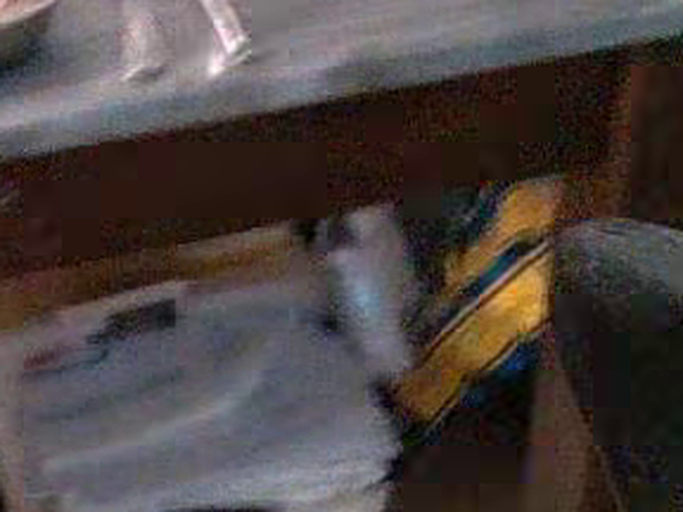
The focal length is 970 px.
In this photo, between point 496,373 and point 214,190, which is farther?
point 496,373

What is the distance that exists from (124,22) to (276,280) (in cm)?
57.3

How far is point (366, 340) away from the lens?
1013 millimetres

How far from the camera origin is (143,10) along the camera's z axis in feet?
1.56

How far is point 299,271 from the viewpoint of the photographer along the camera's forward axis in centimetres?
103.3

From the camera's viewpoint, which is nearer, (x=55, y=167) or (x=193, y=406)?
(x=55, y=167)

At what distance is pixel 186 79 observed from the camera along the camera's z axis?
1.310 feet

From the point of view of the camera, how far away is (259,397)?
91.1 centimetres

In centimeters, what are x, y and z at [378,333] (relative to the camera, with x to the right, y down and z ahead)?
(3.4, 7.8, 100.9)

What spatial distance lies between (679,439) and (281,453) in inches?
31.83

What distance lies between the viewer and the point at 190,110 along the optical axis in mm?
393

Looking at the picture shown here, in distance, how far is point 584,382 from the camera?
103mm

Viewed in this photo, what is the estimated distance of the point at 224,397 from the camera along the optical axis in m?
0.90

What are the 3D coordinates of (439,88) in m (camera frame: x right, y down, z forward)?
(0.043, -0.076, 0.445)

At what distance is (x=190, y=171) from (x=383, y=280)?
0.61 meters

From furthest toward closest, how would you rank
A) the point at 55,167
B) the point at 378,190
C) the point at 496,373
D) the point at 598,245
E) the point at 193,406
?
the point at 496,373
the point at 193,406
the point at 378,190
the point at 55,167
the point at 598,245

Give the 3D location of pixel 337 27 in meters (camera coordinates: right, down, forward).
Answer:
(-0.002, -0.106, 0.447)

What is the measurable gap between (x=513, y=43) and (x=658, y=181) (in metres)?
0.14

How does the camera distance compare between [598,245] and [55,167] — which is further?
[55,167]

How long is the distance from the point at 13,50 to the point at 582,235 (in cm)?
35.6

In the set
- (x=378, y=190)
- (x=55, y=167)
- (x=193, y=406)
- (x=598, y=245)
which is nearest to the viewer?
(x=598, y=245)

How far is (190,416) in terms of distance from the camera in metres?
0.88

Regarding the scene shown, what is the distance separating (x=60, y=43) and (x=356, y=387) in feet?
1.86
